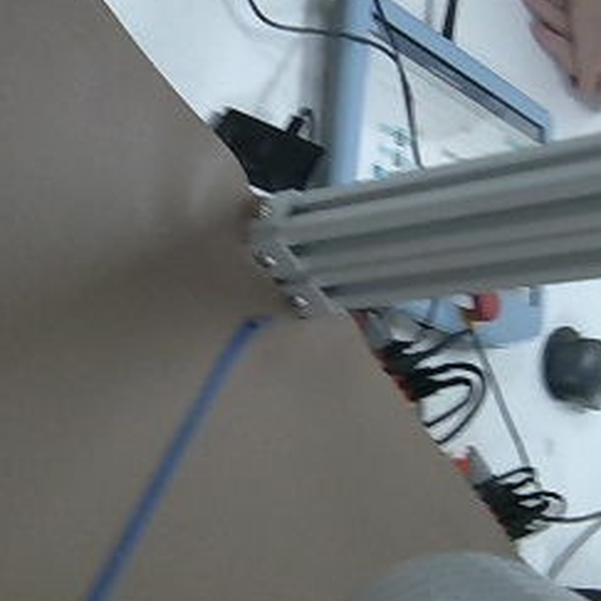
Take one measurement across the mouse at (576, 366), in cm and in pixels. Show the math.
Actual size ≈ 6.3 cm
Opposite edges: (563, 401), (588, 336)
Size in pixels = √((588 - 563)² + (401 - 336)²) = 70 px
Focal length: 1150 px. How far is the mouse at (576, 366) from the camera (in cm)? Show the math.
Depth = focal length × actual size / size in pixels = 1150 × 6.3 / 70 = 103.5 cm
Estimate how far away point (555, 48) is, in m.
1.102
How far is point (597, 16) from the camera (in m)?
1.075
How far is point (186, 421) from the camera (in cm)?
54.5
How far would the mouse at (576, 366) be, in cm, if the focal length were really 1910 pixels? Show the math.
Depth = focal length × actual size / size in pixels = 1910 × 6.3 / 70 = 171.9 cm
